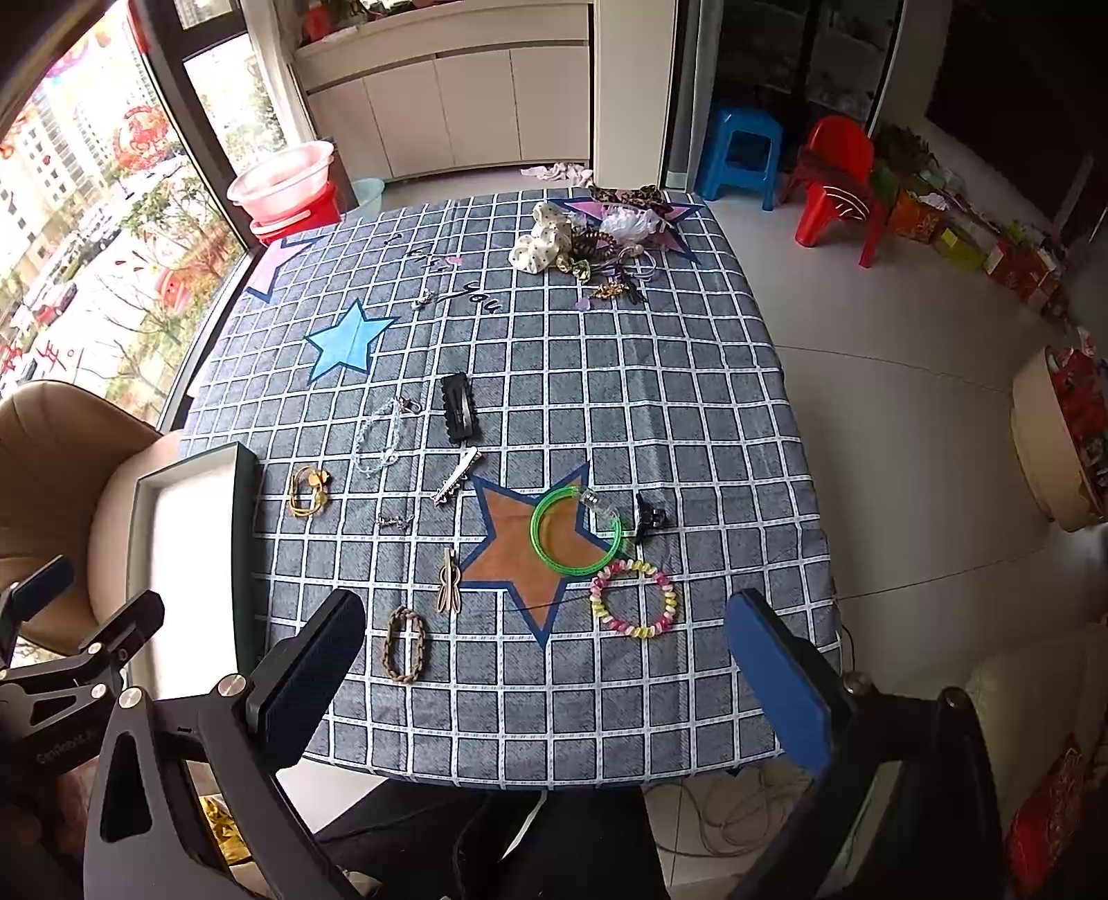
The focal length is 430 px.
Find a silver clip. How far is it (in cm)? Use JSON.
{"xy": [471, 454], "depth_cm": 38.8}
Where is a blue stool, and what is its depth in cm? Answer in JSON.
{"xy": [717, 160], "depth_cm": 124.0}
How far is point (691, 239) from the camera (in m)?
0.514
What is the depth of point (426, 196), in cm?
147.7
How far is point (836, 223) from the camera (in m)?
1.400
